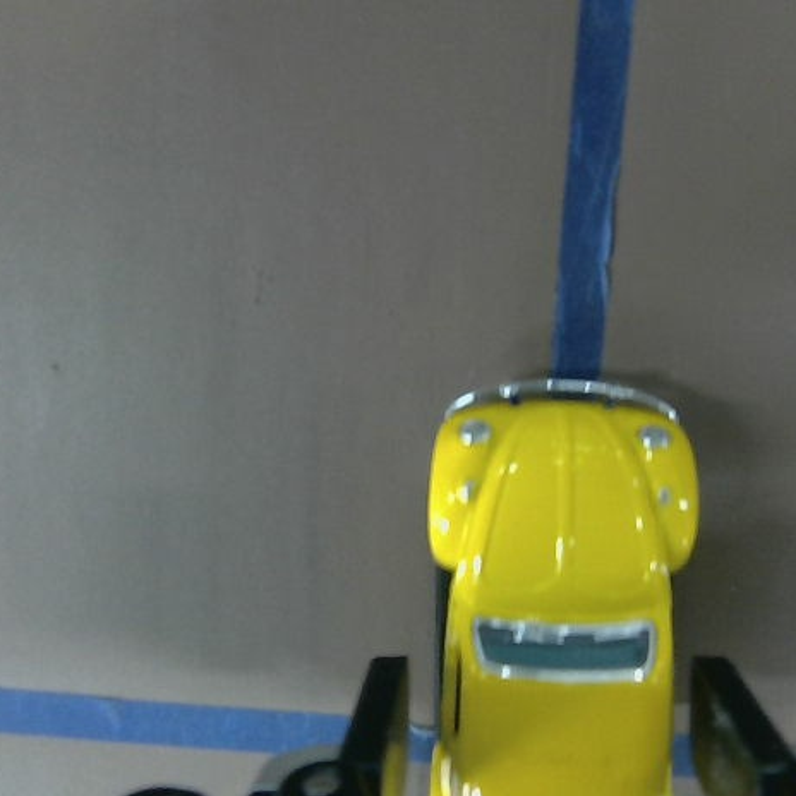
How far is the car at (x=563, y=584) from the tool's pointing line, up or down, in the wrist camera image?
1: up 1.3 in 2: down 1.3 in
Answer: 1
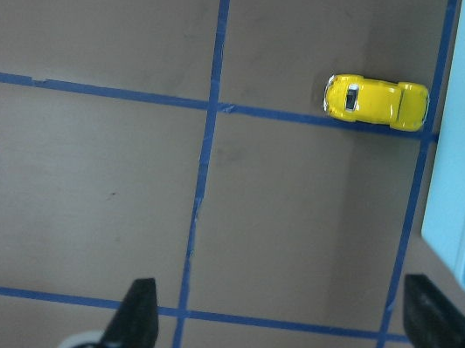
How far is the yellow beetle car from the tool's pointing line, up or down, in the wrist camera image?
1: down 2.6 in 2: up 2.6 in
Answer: 2
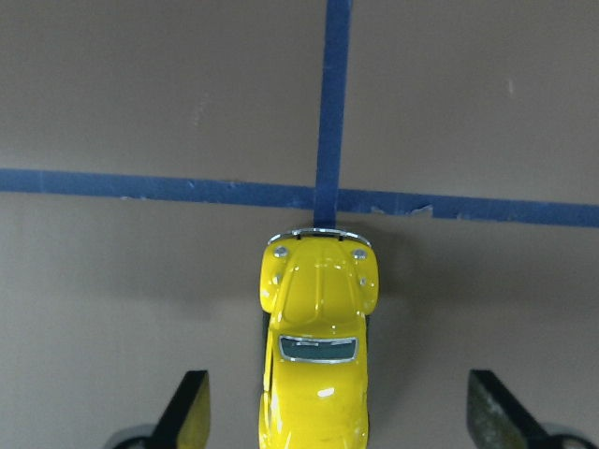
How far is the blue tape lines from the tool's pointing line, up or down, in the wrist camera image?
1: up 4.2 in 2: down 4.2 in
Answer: 1
